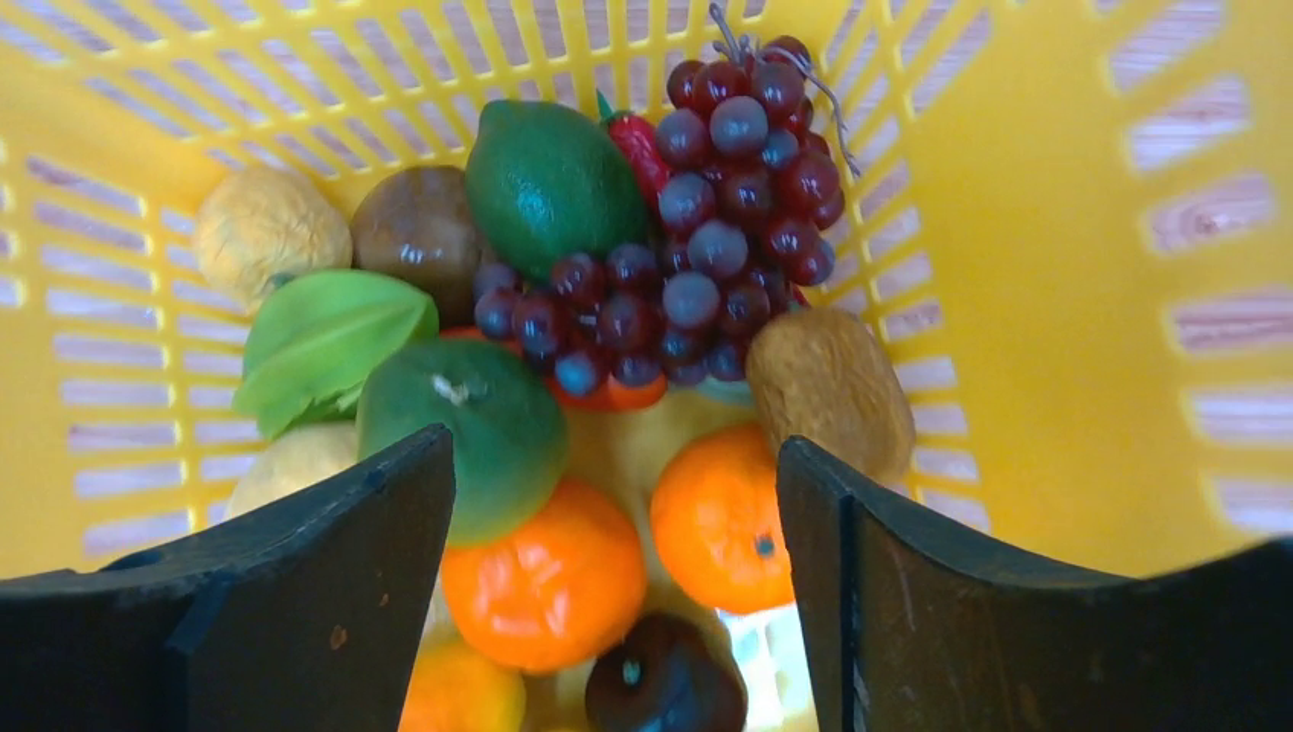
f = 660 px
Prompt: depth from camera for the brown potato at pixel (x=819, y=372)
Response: About 20.6 centimeters from the camera.

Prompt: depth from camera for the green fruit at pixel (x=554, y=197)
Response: About 24.2 centimeters from the camera.

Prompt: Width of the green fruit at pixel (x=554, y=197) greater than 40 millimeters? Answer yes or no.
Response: yes

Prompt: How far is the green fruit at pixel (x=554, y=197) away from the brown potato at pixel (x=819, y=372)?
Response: Roughly 11.5 centimeters.

